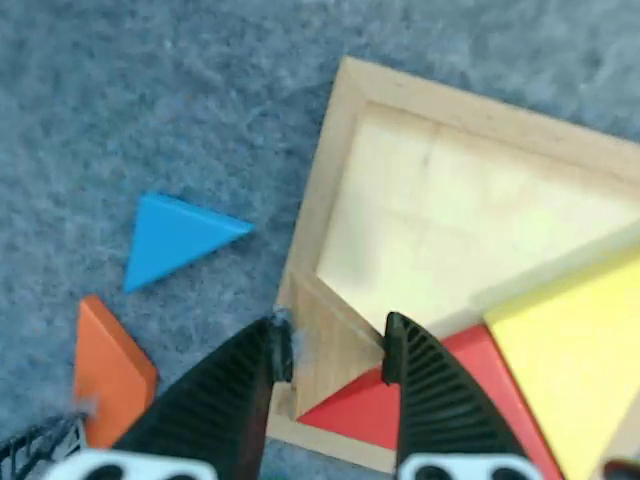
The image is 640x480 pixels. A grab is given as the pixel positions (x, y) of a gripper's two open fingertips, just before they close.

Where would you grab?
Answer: [[137, 159], [214, 290]]

